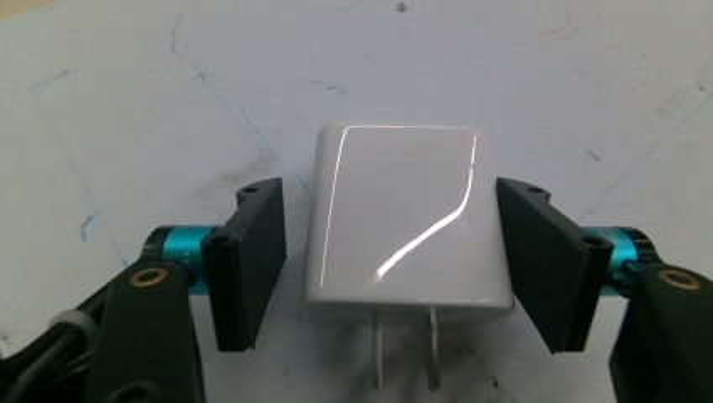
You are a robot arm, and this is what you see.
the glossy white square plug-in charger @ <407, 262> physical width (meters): 0.041
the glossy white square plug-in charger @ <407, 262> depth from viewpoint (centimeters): 7.4
